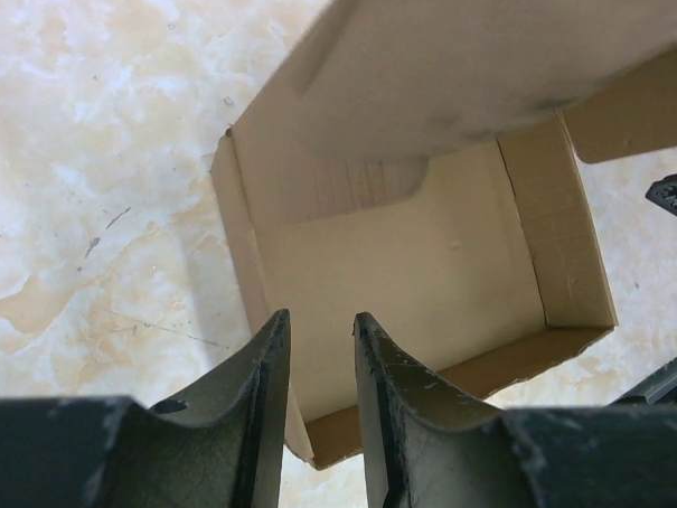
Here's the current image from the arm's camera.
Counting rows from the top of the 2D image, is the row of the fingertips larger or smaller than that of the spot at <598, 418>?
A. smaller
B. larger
A
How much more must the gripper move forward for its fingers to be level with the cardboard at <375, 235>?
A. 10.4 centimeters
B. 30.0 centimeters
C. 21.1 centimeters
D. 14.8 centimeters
D
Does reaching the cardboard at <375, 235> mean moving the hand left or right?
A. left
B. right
B
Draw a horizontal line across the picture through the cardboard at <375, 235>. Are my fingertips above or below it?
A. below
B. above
A
